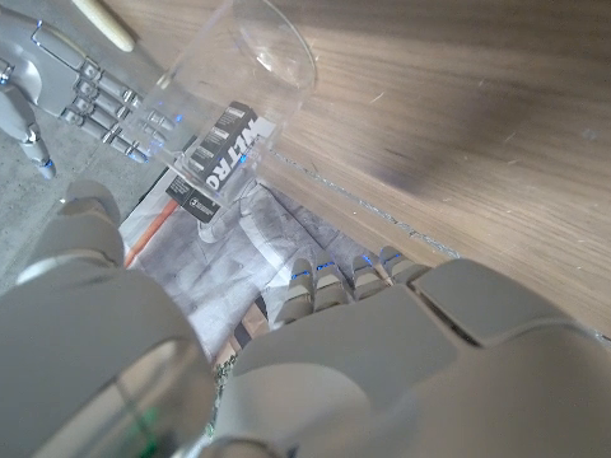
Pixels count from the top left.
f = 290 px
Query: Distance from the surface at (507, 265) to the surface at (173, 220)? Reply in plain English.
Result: Close to 82.9 cm.
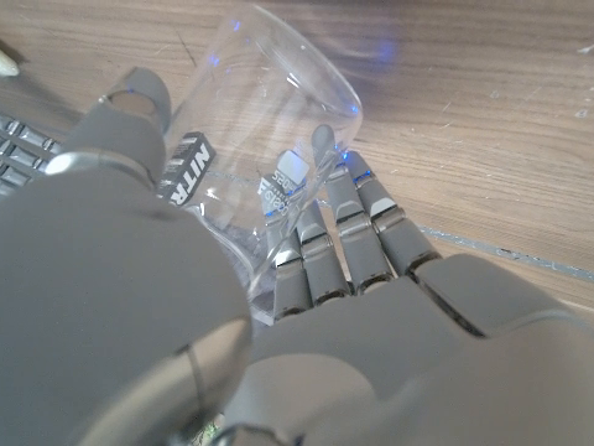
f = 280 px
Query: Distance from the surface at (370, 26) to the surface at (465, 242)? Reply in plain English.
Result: Close to 24.7 cm.
